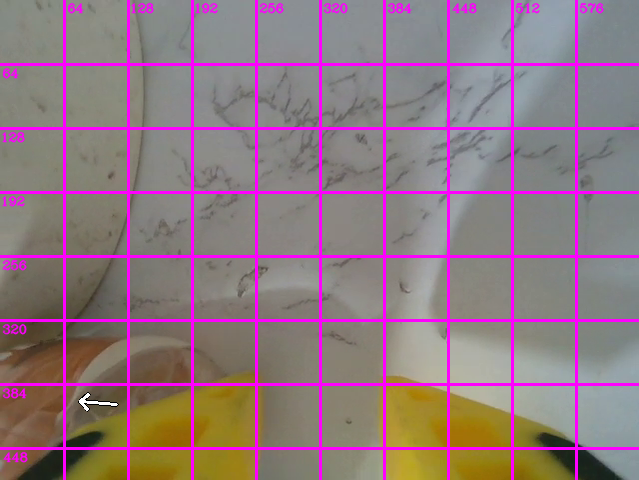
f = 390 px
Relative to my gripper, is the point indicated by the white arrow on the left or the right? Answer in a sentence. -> Relative to my fingers, the point indicated by the white arrow is on my left.
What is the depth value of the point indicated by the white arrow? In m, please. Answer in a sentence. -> Relative to the camera, the point indicated by the white arrow sits at a depth of 0.091 metres.
